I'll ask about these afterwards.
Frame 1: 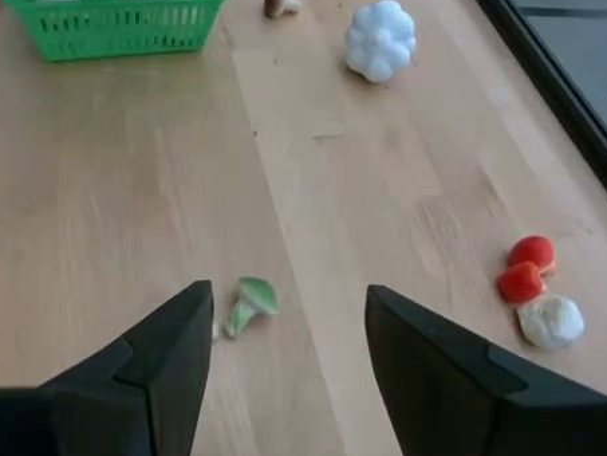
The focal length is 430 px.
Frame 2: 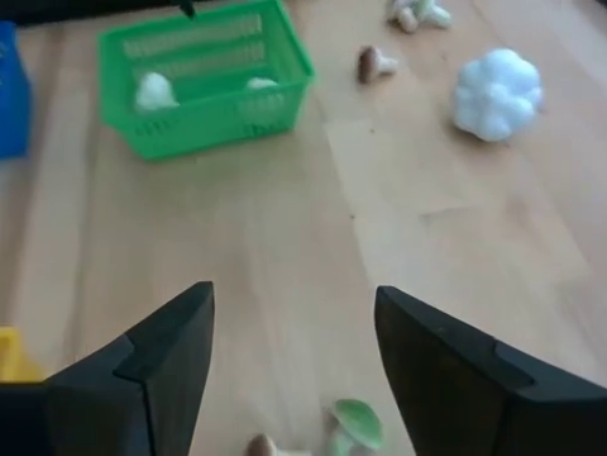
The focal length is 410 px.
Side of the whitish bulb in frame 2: left.
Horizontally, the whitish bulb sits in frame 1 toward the right.
